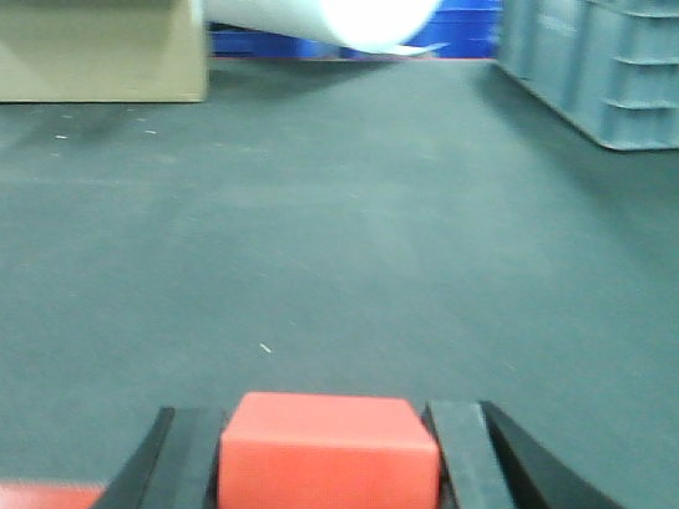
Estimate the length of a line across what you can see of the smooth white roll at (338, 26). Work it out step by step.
True size ~ 41.6 cm
Endpoints: (234, 26), (422, 26)
Size in the image = 422 - 234 = 188 px
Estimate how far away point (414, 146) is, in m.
0.955
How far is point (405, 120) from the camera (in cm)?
105.2
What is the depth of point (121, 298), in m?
0.611
